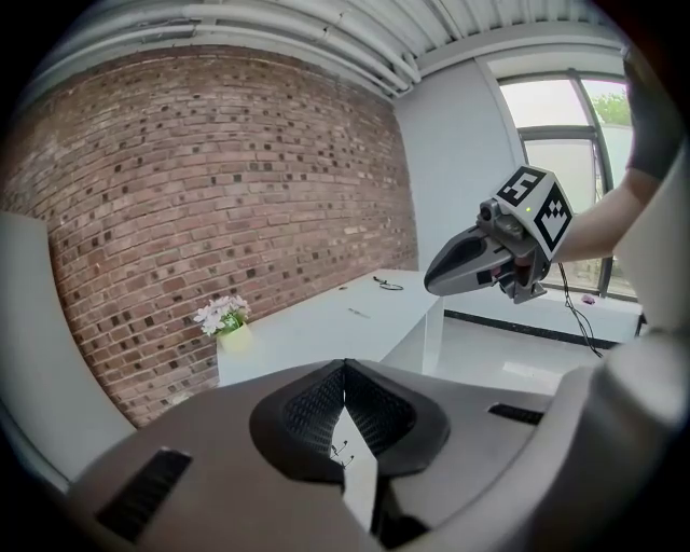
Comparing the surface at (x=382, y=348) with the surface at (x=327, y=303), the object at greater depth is the surface at (x=327, y=303).
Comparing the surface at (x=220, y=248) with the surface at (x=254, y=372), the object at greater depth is the surface at (x=220, y=248).
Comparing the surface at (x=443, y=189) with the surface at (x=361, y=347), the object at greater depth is the surface at (x=443, y=189).
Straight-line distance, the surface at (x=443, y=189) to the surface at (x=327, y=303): 162 cm.
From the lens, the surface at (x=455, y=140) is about 115 cm away.
